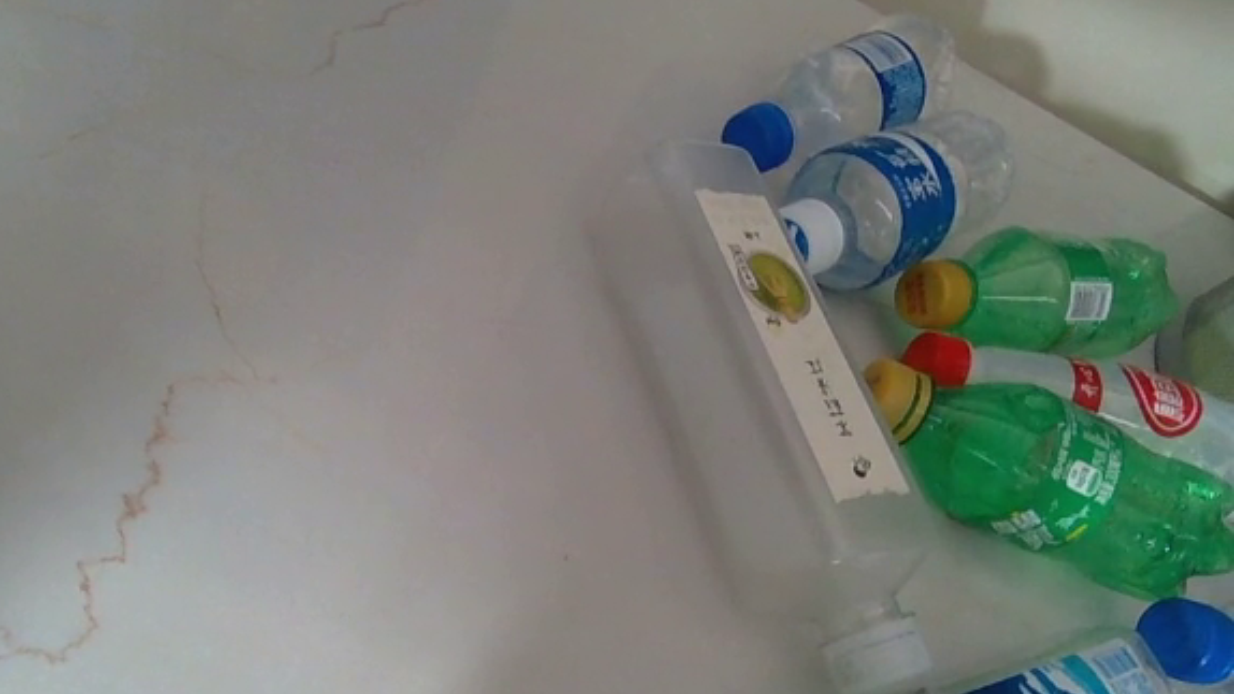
From the image, the width of the green bottle seen at (1026, 291) is estimated at 5.2cm.
Straight-line distance, the blue label seen at (912, 166) to the red cap seen at (940, 355): 8.1cm.
